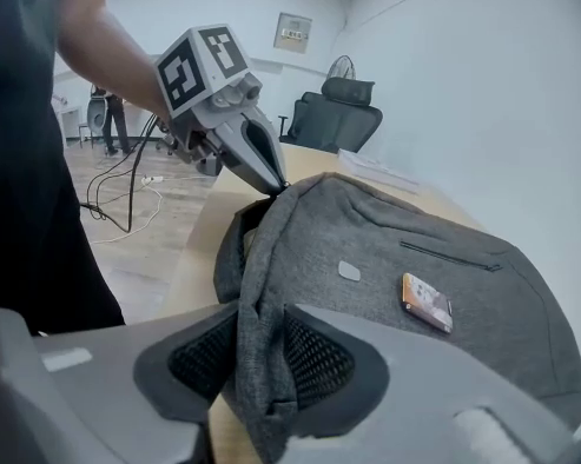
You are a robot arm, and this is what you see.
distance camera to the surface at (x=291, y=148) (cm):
59.2
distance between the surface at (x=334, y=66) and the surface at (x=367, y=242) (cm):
187.1
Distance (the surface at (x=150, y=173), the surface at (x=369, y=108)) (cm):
213.8
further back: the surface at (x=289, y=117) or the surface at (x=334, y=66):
surface at (x=289, y=117)
